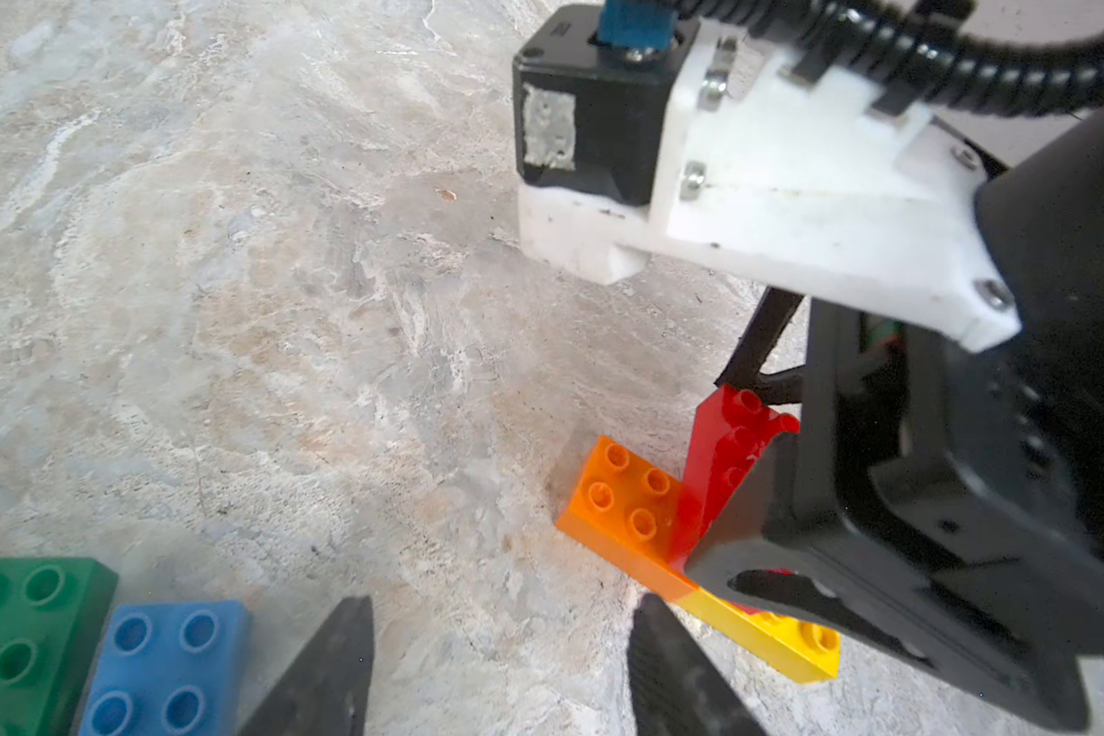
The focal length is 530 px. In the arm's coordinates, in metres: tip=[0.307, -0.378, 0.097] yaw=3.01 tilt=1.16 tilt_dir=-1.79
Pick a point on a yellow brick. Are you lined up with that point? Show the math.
Yellow brick: at (772, 634)
Going straight down, the gripper lands at: (451, 677)
Error right in the image ≈ 0.099 m
Error up in the image ≈ 0.011 m
Image right, in the arm's axes = (cos(yaw), sin(yaw)) = (cos(3.01), sin(3.01)) = (-0.991, 0.131)
Image up, in the arm's axes = (-sin(yaw), cos(yaw)) = (-0.131, -0.991)
Move = error right · image right + error up · image up = 0.099 · (-0.991, 0.131) + 0.011 · (-0.131, -0.991) = (-0.100, 0.002) m
New position = tip + move = (0.307, -0.378) + (-0.100, 0.002) = (0.207, -0.376) m
Length of the move = √((-0.100)² + 0.002²) = 0.100 m
Lined up (within 0.02 m)? 0.100 ≥ 0.02, so no
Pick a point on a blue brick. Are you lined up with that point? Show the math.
Blue brick: at (165, 676)
Going straight down, the gripper lands at: (451, 677)
Error right in the image ≈ -0.075 m
Error up in the image ≈ -0.002 m
Image right, in the arm's axes = (cos(yaw), sin(yaw)) = (cos(3.01), sin(3.01)) = (-0.991, 0.131)
Image up, in the arm's axes = (-sin(yaw), cos(yaw)) = (-0.131, -0.991)
Move = error right · image right + error up · image up = -0.075 · (-0.991, 0.131) + (-0.002) · (-0.131, -0.991) = (0.075, -0.008) m
New position = tip + move = (0.307, -0.378) + (0.075, -0.008) = (0.382, -0.386) m
Length of the move = √(0.075² + (-0.008)²) = 0.075 m
Lined up (within 0.02 m)? 0.075 ≥ 0.02, so no
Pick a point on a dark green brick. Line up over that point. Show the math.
Dark green brick: at (0, 653)
Going straight down, the gripper lands at: (451, 677)
Error right in the image ≈ -0.114 m
Error up in the image ≈ 0.002 m
Image right, in the arm's axes = (cos(yaw), sin(yaw)) = (cos(3.01), sin(3.01)) = (-0.991, 0.131)
Image up, in the arm's axes = (-sin(yaw), cos(yaw)) = (-0.131, -0.991)
Move = error right · image right + error up · image up = -0.114 · (-0.991, 0.131) + 0.002 · (-0.131, -0.991) = (0.113, -0.017) m
New position = tip + move = (0.307, -0.378) + (0.113, -0.017) = (0.420, -0.395) m
Length of the move = √(0.113² + (-0.017)²) = 0.114 m
Lined up to begin with (within 0.02 m)? 0.114 ≥ 0.02, so no
